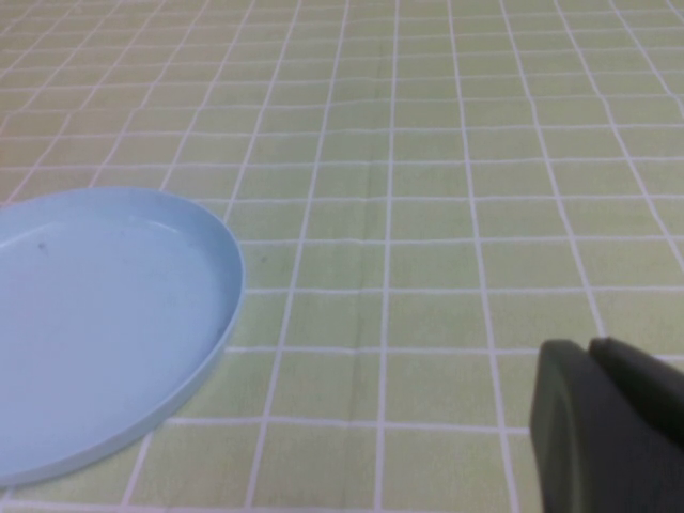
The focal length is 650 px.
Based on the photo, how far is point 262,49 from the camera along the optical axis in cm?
57.3

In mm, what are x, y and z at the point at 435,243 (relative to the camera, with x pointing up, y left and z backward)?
(15, -53, -358)

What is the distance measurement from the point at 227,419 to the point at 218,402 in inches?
0.41

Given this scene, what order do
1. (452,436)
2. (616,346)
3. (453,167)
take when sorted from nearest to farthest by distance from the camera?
(616,346)
(452,436)
(453,167)

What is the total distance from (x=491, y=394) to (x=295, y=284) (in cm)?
11.7

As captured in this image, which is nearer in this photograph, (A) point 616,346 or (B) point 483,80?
(A) point 616,346

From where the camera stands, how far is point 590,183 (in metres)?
0.391

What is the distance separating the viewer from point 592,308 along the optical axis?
12.35 inches

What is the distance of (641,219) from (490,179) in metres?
0.089

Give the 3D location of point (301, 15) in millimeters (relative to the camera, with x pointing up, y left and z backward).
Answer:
(246, 36, -629)

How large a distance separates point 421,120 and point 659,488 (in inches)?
16.31

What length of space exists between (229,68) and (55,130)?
0.491 feet

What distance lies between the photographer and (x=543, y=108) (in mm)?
462

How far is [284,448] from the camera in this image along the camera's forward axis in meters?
0.266

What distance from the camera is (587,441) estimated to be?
0.081m

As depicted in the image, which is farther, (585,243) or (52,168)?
(52,168)

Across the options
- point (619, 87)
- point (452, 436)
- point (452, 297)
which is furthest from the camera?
point (619, 87)

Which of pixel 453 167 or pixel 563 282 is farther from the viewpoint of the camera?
pixel 453 167

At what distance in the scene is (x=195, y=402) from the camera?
287mm

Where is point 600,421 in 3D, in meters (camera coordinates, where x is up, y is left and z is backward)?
(-0.020, -0.034, -0.086)

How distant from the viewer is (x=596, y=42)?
54.0cm

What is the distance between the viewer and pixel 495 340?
30.2 cm

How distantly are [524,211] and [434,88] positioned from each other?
16.5 centimetres
